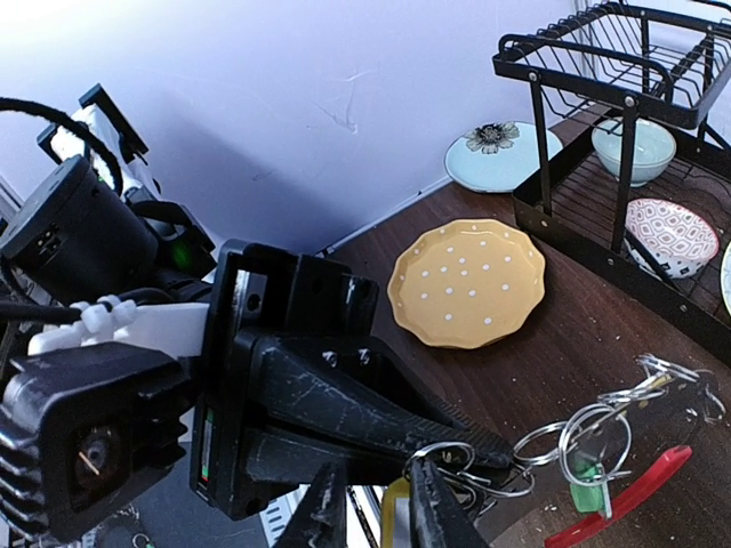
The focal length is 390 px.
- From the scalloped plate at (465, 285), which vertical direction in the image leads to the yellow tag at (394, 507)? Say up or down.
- Down
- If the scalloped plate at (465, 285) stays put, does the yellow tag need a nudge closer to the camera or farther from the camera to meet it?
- Farther
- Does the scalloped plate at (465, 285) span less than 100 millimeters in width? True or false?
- False
